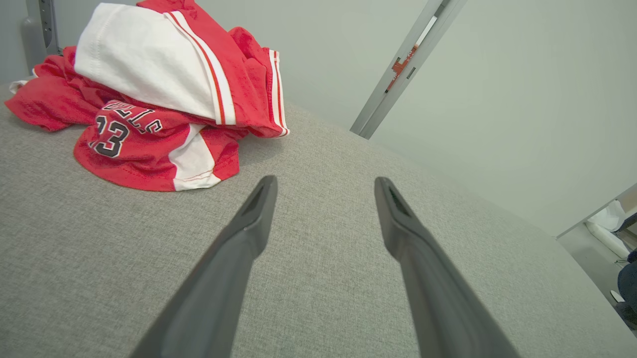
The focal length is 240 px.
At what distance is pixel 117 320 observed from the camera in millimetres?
141

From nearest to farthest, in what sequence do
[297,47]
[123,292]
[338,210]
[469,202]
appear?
[123,292] → [338,210] → [469,202] → [297,47]

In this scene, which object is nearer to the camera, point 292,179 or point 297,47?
point 292,179

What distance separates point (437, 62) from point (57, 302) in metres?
0.81

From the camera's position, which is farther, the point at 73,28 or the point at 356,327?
the point at 73,28

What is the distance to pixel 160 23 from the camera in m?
0.23

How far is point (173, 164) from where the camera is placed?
0.735ft

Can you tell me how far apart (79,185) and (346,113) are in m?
0.68

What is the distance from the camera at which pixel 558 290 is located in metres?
0.38

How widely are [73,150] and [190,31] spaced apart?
156 mm

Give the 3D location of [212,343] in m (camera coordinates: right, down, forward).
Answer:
(-0.024, 0.039, 0.054)

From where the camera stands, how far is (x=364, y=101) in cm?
74.2

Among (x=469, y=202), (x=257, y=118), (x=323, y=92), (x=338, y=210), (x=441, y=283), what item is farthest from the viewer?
(x=323, y=92)

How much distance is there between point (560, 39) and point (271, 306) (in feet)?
2.95

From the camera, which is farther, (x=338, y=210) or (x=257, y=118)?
(x=338, y=210)

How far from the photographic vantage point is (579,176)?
2.667 feet

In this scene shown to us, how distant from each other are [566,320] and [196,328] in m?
0.51

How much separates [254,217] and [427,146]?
0.82m

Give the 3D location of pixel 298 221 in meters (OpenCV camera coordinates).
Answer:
(-0.019, 0.051, 0.243)

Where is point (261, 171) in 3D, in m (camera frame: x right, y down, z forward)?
(-0.062, 0.001, 0.271)

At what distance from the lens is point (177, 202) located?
0.20m

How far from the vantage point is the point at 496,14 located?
1.907 feet

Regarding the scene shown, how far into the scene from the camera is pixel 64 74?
9.08 inches
